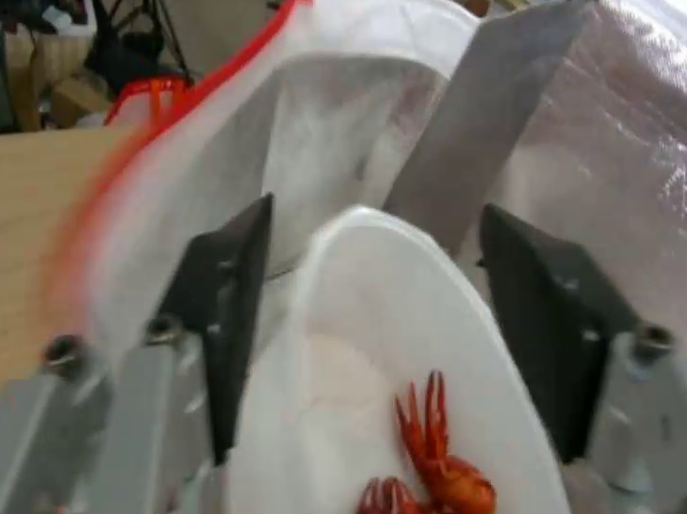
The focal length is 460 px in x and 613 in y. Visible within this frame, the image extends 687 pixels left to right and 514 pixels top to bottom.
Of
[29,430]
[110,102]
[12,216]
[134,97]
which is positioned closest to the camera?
[29,430]

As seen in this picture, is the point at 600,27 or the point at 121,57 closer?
the point at 600,27

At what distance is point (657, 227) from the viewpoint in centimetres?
27.9

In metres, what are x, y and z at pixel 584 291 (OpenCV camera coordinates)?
(0.047, 0.005, 0.089)

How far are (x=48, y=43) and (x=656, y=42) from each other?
1868 millimetres

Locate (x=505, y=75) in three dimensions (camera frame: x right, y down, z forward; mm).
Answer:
(100, -84, 280)

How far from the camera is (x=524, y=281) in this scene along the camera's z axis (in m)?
0.105

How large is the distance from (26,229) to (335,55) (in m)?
0.376

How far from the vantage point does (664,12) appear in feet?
0.862

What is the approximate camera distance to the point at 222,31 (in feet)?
7.956

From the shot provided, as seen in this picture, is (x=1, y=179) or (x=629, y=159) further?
(x=1, y=179)

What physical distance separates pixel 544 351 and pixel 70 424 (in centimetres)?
9.0

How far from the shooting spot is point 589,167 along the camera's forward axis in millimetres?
302

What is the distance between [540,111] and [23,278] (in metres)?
0.441

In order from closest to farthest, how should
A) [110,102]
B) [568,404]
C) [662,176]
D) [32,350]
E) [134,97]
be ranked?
1. [568,404]
2. [662,176]
3. [32,350]
4. [134,97]
5. [110,102]

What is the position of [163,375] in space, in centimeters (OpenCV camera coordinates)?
(-2.8, 1.4, 7.0)

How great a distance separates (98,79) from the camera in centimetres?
169.3

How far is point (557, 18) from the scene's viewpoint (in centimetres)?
27.7

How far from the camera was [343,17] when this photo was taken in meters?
0.213

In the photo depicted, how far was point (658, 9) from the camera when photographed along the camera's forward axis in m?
0.264

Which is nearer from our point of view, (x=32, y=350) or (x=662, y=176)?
(x=662, y=176)

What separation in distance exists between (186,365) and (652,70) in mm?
307
